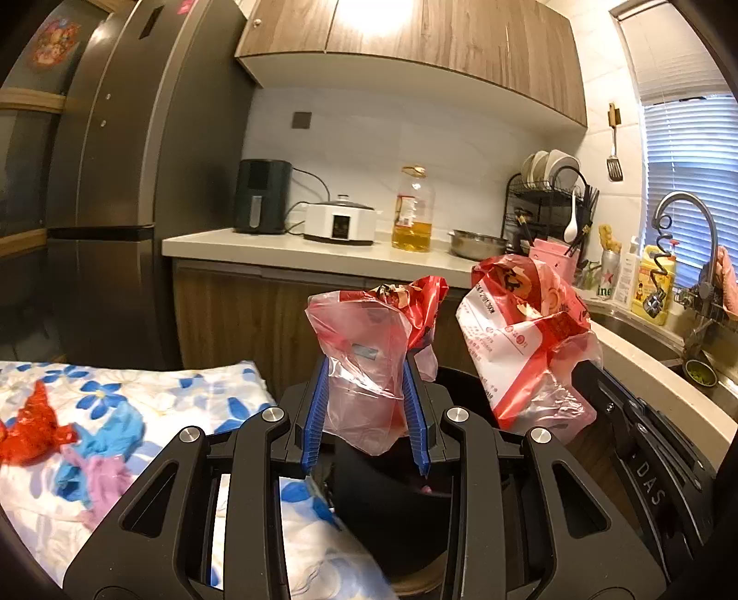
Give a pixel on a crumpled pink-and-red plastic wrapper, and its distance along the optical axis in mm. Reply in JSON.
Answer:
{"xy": [365, 369], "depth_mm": 115}

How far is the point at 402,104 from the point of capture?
1118 mm

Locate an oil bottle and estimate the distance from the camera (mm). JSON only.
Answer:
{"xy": [413, 213], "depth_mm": 1038}

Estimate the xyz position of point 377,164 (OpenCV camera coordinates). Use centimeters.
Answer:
(5.0, -59.3, 119.6)

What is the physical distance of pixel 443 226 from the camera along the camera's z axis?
128.1 centimetres

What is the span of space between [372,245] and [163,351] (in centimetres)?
83.7

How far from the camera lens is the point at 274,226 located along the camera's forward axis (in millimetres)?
1028

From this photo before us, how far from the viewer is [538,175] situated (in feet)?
3.071

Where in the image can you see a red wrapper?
(32, 425)

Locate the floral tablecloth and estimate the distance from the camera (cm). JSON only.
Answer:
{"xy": [185, 393], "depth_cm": 34.9}

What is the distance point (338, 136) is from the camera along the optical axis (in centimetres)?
115.4

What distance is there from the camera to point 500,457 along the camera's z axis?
6.1 cm

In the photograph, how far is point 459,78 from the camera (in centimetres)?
81.0

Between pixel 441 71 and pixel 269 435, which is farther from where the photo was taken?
pixel 441 71

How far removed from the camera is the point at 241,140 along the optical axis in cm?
108.2

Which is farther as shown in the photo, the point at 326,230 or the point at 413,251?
the point at 413,251

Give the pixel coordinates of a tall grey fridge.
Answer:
(116, 185)

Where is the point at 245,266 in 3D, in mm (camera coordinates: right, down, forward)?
(-341, -78, 743)

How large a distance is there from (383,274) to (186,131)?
0.795m

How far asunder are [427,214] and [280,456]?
109.3cm

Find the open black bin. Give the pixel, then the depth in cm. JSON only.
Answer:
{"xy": [388, 513], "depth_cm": 19.7}

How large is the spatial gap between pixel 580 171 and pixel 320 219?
3.879 ft

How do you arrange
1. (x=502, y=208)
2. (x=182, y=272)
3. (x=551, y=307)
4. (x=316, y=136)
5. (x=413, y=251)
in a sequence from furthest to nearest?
(x=502, y=208) → (x=316, y=136) → (x=413, y=251) → (x=182, y=272) → (x=551, y=307)
